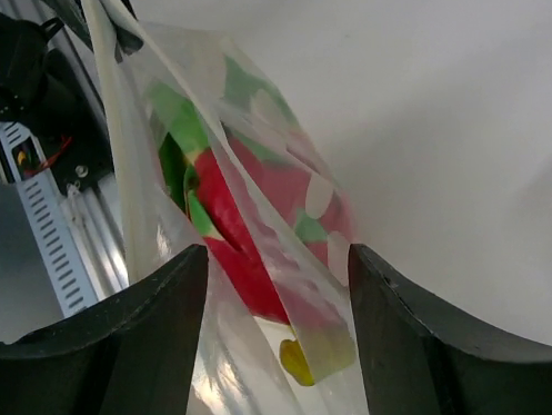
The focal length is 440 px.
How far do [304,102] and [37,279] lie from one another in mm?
340

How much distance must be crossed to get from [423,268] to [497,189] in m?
0.098

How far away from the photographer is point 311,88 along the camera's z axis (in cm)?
45.6

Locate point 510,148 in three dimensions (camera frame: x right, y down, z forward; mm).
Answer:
(215, -54, 390)

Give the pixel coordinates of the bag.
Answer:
(266,213)

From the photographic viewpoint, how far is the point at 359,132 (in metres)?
0.430

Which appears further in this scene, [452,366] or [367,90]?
[367,90]

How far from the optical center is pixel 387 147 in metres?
0.419

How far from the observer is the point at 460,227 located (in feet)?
1.253

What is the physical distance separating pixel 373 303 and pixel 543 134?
14.29 inches

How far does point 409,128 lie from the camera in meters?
0.419

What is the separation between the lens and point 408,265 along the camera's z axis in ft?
1.260

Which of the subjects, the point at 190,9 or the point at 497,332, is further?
the point at 190,9

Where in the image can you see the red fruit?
(249, 240)

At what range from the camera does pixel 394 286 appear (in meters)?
0.105

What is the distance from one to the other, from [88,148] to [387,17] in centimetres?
36.0

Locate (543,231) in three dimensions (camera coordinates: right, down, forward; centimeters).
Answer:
(22.9, 2.1, 36.5)

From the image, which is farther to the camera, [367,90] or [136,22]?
[367,90]

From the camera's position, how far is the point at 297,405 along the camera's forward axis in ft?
1.197
